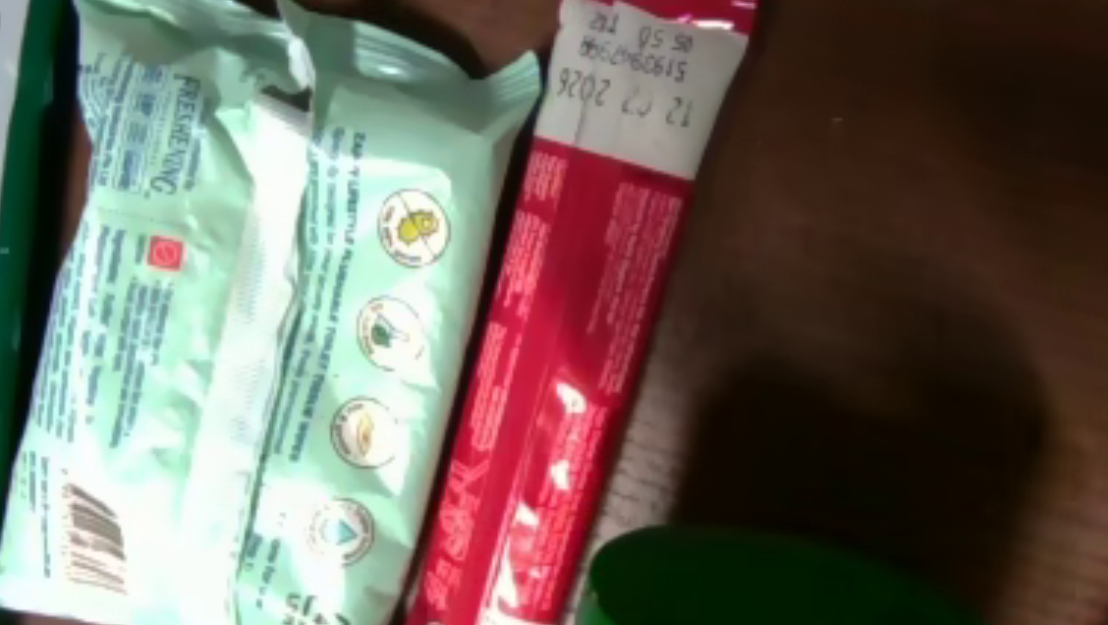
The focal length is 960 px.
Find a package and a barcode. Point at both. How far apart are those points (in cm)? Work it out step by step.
Package: at (652, 13), depth ≈ 15.7 cm
Barcode: at (95, 543), depth ≈ 17.5 cm
Offset in the image plane ≈ 13.6 cm
Depth offset = 17.5 - 15.7 = 1.8 cm
Total distance = √(offset in the image plane² + depth offset²) = √(13.6² + 1.8²) = 13.7 cm
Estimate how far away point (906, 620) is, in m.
0.144
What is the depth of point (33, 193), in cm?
18.3
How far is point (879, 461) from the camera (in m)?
0.168
